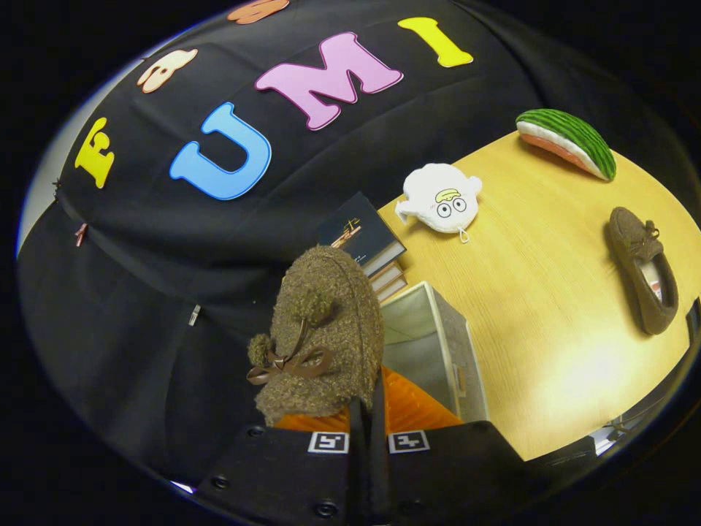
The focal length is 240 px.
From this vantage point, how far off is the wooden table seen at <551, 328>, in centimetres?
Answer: 24.8 cm
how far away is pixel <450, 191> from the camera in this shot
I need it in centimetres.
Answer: 42.8 cm
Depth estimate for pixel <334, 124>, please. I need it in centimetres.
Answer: 58.8 cm
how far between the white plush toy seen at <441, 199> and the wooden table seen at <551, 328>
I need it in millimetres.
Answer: 337 mm
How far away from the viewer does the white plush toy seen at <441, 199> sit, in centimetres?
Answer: 43.3 cm
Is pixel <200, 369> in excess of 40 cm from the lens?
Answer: yes
